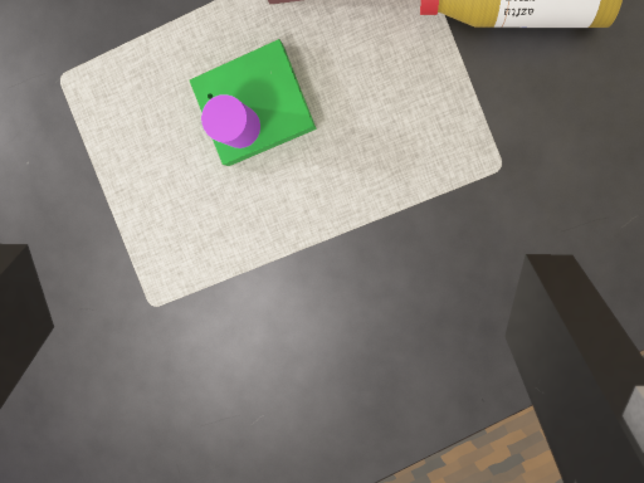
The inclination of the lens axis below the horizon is 82 degrees.
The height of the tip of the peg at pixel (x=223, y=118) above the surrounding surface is 4 centimeters.
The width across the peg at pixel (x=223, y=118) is 4 centimeters.
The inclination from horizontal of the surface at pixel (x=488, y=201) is 0 degrees.
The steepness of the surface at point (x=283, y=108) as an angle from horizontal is 0 degrees.
